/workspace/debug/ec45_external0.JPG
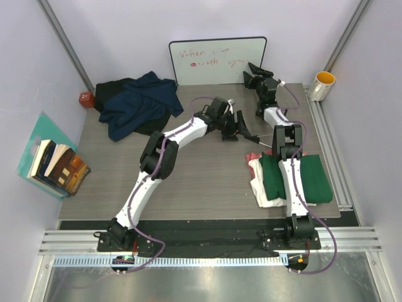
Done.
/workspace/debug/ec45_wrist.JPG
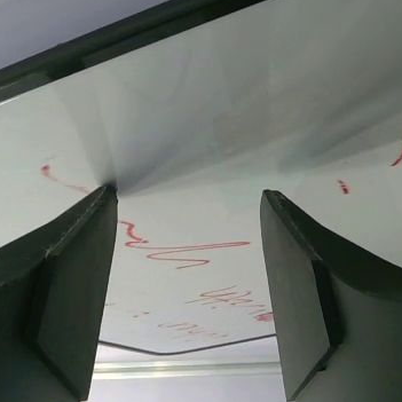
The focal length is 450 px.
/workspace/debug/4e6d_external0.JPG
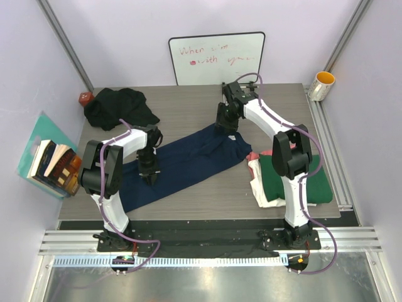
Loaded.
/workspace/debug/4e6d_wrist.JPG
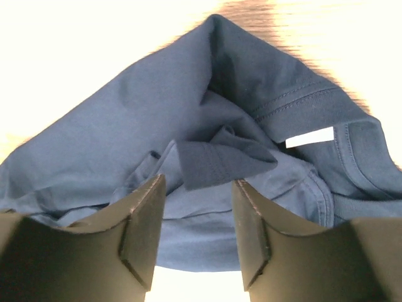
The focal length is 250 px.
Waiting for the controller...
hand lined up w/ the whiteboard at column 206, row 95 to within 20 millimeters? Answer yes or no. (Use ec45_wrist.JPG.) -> no
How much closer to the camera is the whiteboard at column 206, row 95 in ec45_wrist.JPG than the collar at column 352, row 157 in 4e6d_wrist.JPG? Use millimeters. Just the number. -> 58
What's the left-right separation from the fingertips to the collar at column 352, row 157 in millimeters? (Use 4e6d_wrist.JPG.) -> 111 to the right
